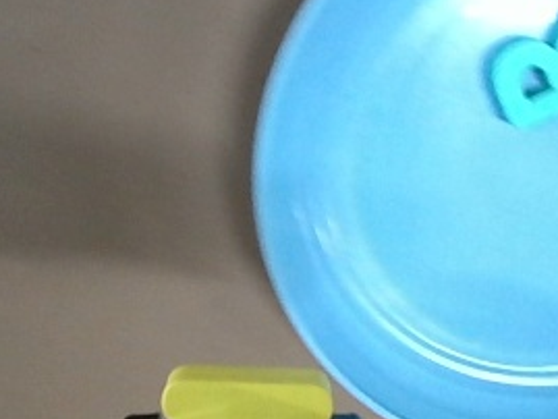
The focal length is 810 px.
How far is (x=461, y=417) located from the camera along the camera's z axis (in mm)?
268

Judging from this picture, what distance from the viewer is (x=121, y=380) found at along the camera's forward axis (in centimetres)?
28.4

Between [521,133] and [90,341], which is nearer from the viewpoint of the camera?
[521,133]

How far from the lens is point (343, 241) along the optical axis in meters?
0.26

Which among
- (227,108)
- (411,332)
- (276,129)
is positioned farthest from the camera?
(411,332)

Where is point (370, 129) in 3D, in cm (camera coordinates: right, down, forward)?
(2.8, -2.4, 24.4)

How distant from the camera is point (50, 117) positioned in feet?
0.81

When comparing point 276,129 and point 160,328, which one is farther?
point 160,328

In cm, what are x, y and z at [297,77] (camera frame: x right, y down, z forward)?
(0.5, -3.7, 22.2)

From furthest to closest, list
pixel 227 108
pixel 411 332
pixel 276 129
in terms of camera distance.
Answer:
pixel 411 332 → pixel 227 108 → pixel 276 129

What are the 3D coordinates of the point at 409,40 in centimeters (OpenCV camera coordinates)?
(3.9, -5.0, 23.4)

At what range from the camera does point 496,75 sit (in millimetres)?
232

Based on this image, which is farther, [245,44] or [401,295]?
[401,295]

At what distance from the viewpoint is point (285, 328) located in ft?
0.91

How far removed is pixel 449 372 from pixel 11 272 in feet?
0.49

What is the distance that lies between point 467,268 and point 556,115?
0.187 feet

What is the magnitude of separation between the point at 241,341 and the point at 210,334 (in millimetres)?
11

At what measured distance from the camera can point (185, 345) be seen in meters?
0.28

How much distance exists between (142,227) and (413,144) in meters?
0.09

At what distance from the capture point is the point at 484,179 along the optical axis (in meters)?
0.25

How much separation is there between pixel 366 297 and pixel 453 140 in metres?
0.06

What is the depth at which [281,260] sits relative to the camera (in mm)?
241

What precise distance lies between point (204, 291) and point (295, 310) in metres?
0.04
